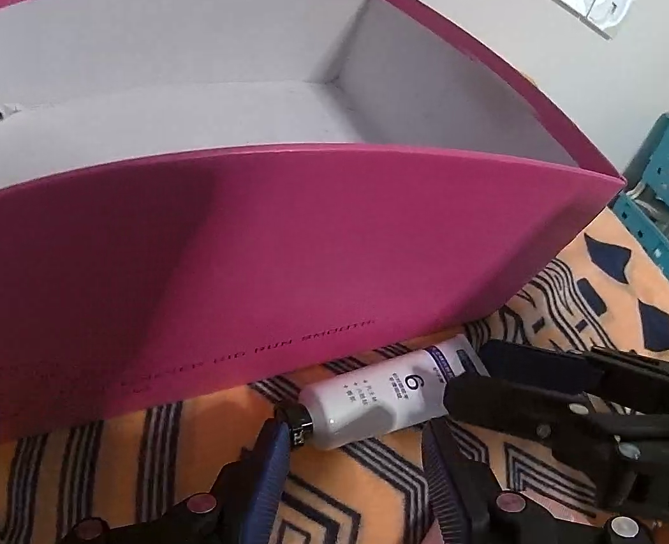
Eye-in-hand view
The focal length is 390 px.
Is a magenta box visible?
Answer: yes
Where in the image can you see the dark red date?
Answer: The camera can't see the dark red date from here.
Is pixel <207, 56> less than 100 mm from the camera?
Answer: no
